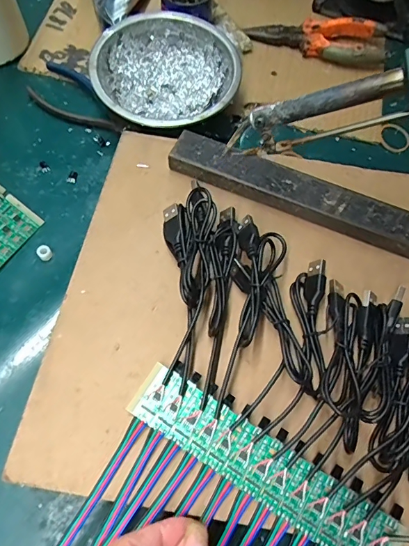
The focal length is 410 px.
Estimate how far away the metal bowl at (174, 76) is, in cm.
37.1
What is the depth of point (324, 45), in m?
0.413
